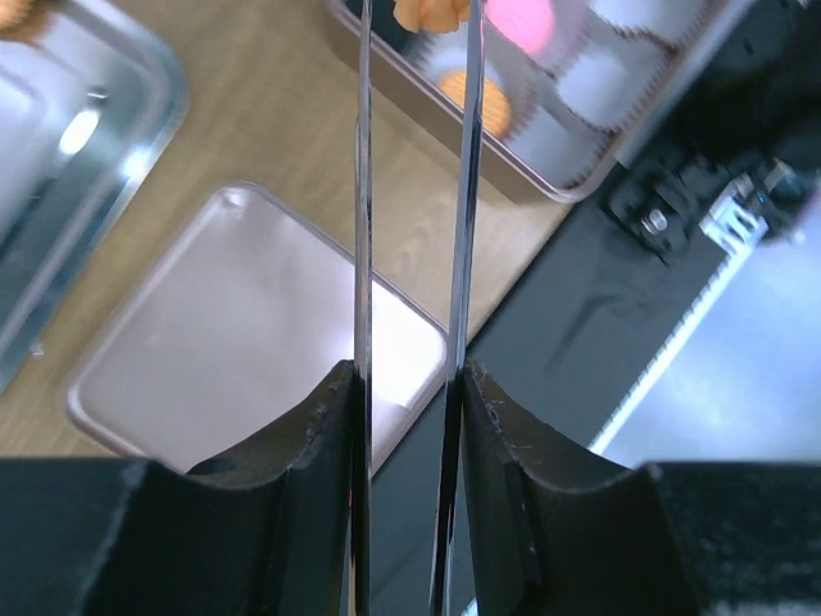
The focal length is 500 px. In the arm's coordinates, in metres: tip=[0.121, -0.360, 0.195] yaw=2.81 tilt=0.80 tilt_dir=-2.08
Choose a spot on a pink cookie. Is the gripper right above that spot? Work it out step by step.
Pink cookie: at (526, 22)
Going straight down, the gripper lands at: (362, 313)
Offset right in the picture ~ 0.106 m
Offset up in the picture ~ 0.184 m
Picture right, in the arm's axes = (cos(yaw), sin(yaw)) = (cos(2.81), sin(2.81)) = (-0.946, 0.326)
Picture up, in the arm's axes = (-sin(yaw), cos(yaw)) = (-0.326, -0.946)
Move = offset right * picture right + offset up * picture up = 0.106 * (-0.946, 0.326) + 0.184 * (-0.326, -0.946) = (-0.160, -0.140) m
Goal = tip + move = (0.121, -0.360) + (-0.160, -0.140) = (-0.039, -0.500) m
Length of the move = sqrt((-0.160)**2 + (-0.140)**2) = 0.213 m
Lined up (within 0.02 m)? 0.213 >= 0.02, so no
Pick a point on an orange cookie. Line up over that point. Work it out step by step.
Orange cookie: at (497, 112)
Going straight down, the gripper lands at: (362, 313)
Offset right in the picture ~ 0.084 m
Offset up in the picture ~ 0.126 m
Picture right, in the arm's axes = (cos(yaw), sin(yaw)) = (cos(2.81), sin(2.81)) = (-0.946, 0.326)
Picture up, in the arm's axes = (-sin(yaw), cos(yaw)) = (-0.326, -0.946)
Move = offset right * picture right + offset up * picture up = 0.084 * (-0.946, 0.326) + 0.126 * (-0.326, -0.946) = (-0.121, -0.092) m
Goal = tip + move = (0.121, -0.360) + (-0.121, -0.092) = (0.000, -0.452) m
Length of the move = sqrt((-0.121)**2 + (-0.092)**2) = 0.152 m
Lined up to begin with (within 0.02 m)? 0.152 >= 0.02, so no
